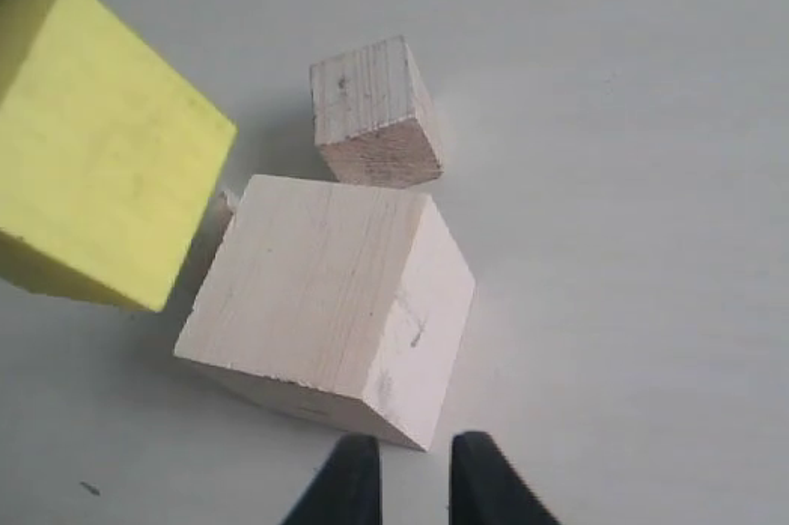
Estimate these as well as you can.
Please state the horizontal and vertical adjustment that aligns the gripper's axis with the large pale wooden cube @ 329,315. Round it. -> Left: 3 centimetres / down: 3 centimetres
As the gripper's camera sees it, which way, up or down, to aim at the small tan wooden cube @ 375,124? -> Up
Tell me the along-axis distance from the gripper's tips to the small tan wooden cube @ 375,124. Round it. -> 24 centimetres
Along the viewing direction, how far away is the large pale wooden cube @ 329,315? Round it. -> 26 centimetres
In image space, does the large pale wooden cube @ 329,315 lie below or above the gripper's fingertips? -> Above
